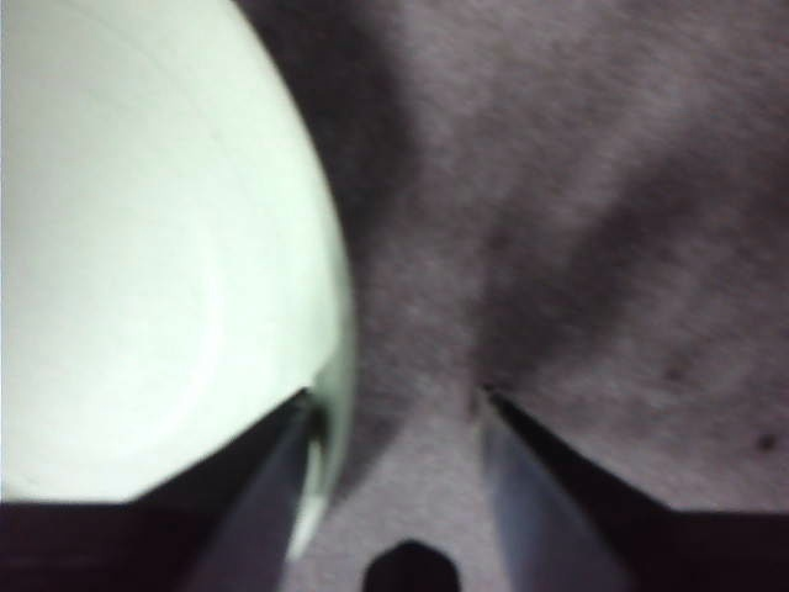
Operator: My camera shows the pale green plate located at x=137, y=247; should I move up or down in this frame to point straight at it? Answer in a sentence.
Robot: Nudge it up.
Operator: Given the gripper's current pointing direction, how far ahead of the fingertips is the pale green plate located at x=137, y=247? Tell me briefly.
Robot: Around 1.0 in to go.
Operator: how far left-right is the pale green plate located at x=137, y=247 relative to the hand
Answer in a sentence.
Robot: My estimate is 2.7 in left.
